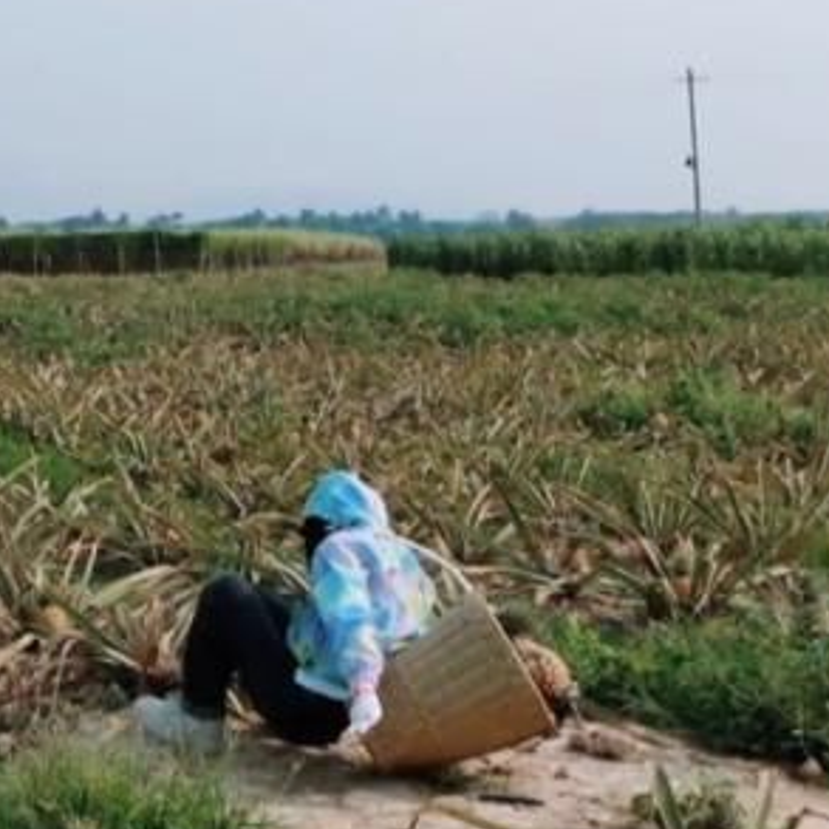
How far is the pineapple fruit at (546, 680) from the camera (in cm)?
512.5
